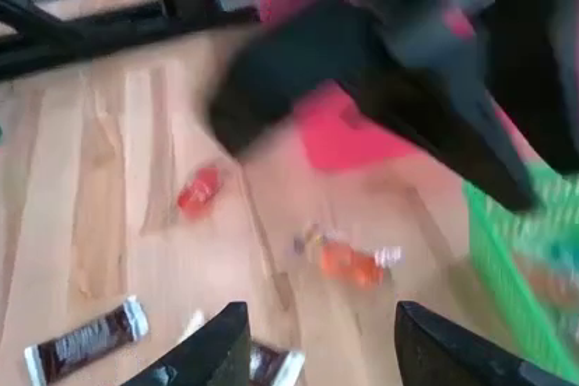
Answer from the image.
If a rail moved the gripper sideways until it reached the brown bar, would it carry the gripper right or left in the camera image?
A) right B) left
B
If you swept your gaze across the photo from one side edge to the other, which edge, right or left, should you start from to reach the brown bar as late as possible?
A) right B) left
A
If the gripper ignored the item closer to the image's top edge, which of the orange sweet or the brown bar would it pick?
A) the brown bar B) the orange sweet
A
